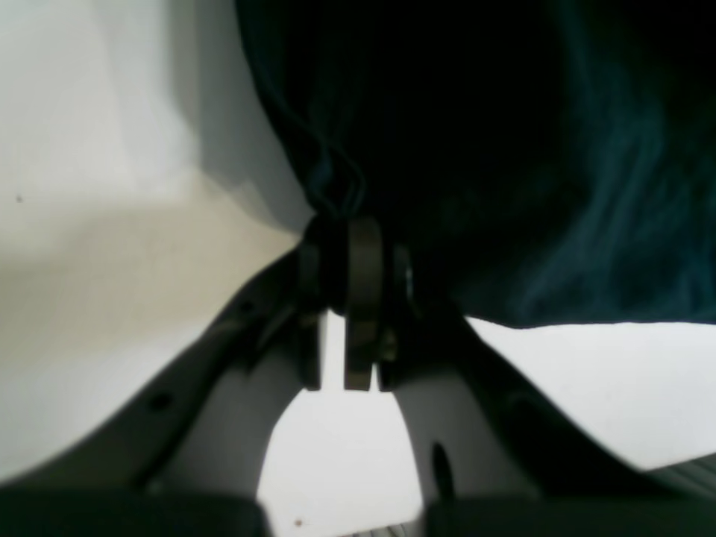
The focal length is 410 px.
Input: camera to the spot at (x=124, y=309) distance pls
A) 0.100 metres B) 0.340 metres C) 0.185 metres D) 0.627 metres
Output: A) 0.100 metres
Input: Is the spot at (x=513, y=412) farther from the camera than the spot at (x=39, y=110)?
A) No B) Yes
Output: A) No
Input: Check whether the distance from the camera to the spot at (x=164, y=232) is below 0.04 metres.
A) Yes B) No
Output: B) No
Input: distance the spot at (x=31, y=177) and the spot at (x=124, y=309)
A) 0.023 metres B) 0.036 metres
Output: B) 0.036 metres
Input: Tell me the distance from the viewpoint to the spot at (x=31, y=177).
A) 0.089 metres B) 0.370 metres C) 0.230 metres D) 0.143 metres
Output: A) 0.089 metres
